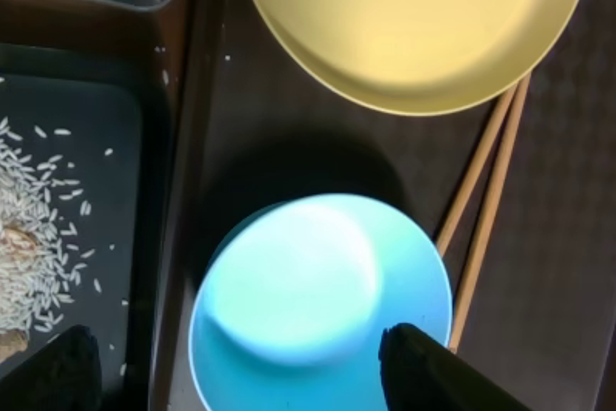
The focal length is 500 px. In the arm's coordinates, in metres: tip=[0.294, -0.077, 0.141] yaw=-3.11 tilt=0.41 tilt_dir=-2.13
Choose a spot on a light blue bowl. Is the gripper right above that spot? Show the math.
Light blue bowl: pixel (328, 272)
Where the gripper would land: (161, 210)
Offset right in the image ≈ 0.085 m
Offset up in the image ≈ -0.036 m
Image right, in the arm's axes = (cos(yaw), sin(yaw)) = (cos(-3.11), sin(-3.11)) = (-1.000, -0.032)
Image up, in the arm's axes = (-sin(yaw), cos(yaw)) = (0.032, -1.000)
Move = offset right × image right + offset up × image up = 0.085 × (-1.000, -0.032) + (-0.036) × (0.032, -1.000) = (-0.086, 0.033) m
Target = tip + move = (0.294, -0.077) + (-0.086, 0.033) = (0.208, -0.044) m
Distance to move = √((-0.086)² + 0.033²) = 0.092 m
Lined up (within 0.02 m)? 0.092 ≥ 0.02, so no
